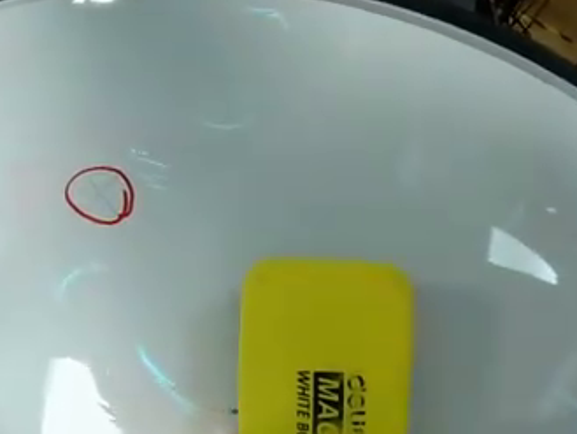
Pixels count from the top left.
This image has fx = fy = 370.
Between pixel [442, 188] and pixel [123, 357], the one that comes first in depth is pixel [123, 357].
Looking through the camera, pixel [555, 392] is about 0.112 meters away.
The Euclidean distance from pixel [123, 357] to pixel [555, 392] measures 0.175 meters.
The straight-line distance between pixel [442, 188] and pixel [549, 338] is 0.079 meters.
